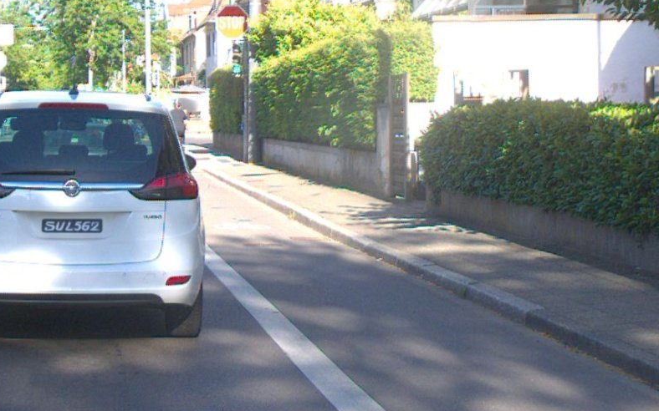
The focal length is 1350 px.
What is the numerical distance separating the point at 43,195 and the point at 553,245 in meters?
6.95

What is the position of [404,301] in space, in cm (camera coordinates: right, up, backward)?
(60, -74, -1116)

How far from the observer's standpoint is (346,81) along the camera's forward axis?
77.5 feet

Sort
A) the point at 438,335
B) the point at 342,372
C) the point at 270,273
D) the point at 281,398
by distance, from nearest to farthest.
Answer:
the point at 281,398, the point at 342,372, the point at 438,335, the point at 270,273

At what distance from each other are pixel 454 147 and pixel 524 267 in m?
5.06

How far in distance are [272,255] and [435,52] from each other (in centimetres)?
768

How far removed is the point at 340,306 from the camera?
1085 centimetres

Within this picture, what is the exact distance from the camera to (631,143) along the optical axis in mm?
12154

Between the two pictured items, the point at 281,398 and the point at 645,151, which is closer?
the point at 281,398

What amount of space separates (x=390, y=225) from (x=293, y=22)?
15593mm

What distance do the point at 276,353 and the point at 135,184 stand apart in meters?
1.38

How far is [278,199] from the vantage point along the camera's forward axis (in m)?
22.4

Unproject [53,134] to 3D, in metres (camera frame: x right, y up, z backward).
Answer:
(-1.71, 0.41, -8.28)

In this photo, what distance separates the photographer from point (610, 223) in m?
12.9

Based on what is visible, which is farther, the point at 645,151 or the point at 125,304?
the point at 645,151

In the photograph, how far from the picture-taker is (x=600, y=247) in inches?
515

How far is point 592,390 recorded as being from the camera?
25.3ft

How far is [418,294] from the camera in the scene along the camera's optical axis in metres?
11.8

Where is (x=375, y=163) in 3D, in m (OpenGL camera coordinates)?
(0.75, 0.66, -22.39)

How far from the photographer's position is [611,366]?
8607 mm

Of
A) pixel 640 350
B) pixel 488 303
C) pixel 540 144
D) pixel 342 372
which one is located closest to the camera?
pixel 342 372

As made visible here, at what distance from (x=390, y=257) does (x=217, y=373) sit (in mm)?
6981

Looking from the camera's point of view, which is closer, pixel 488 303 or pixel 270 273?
pixel 488 303
